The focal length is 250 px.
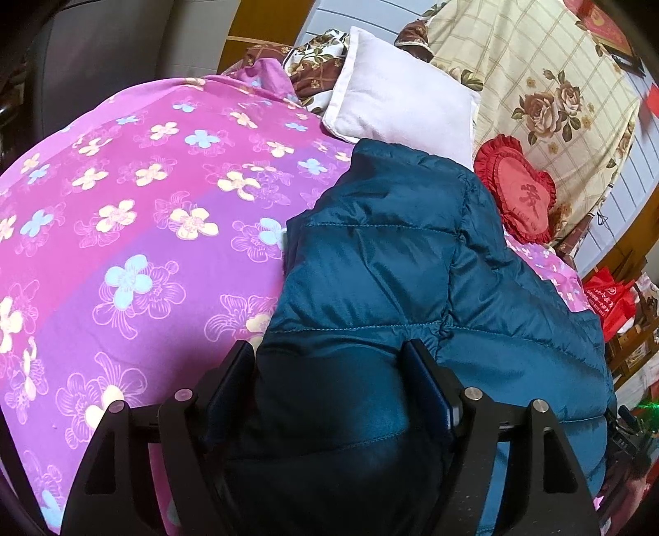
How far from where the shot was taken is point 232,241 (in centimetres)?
18.0

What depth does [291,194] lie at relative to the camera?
246mm

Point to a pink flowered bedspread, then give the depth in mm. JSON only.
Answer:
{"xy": [144, 205], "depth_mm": 165}

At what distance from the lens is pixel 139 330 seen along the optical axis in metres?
0.113

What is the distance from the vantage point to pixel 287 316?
0.110m

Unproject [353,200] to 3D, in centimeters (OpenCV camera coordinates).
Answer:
(1.3, -4.1, 13.3)

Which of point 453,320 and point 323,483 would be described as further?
point 453,320

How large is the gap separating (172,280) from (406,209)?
0.149 m

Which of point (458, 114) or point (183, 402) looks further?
point (458, 114)

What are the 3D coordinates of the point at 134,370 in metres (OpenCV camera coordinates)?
(-0.104, 0.050, 0.099)

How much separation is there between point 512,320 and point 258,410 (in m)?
0.141

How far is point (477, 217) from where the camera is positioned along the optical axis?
142 mm

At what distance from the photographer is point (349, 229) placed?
127mm

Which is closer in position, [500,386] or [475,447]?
[475,447]

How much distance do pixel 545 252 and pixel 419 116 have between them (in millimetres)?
669

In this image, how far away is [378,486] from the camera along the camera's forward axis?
0.064 metres

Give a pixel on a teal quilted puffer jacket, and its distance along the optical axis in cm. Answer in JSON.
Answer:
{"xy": [391, 247], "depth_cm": 12.0}

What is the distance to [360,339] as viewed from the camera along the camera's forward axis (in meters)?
0.105

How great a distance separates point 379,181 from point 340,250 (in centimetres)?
5.4
